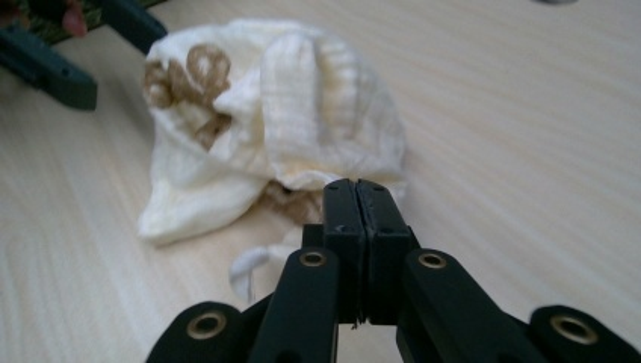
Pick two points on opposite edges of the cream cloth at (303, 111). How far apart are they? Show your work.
True span: about 12.3 cm
Endpoints: (157, 139), (388, 95)
Span in pixels = sqrt((388 - 157)^2 + (139 - 95)^2) = 235 px
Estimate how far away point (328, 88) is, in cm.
13.9
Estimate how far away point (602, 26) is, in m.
0.262
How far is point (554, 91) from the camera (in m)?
0.222
